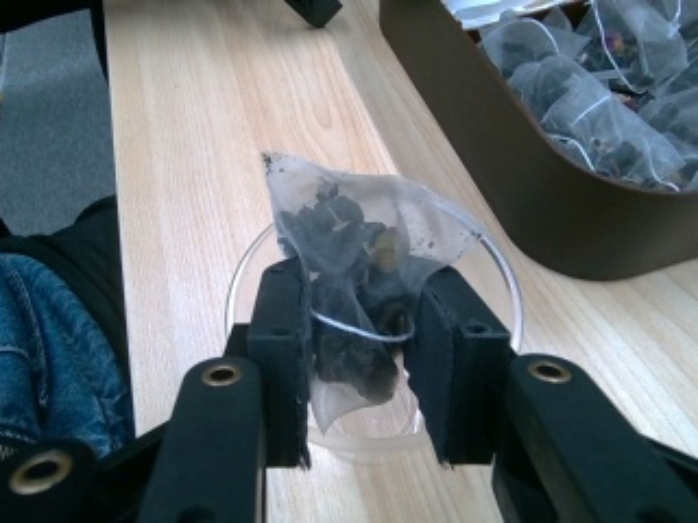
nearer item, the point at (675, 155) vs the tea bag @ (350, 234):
The tea bag @ (350, 234)
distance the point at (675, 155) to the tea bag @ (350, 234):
151 mm
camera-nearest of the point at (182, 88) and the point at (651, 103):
The point at (651, 103)
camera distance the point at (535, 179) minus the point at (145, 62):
-119 mm
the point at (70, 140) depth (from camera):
1271 mm
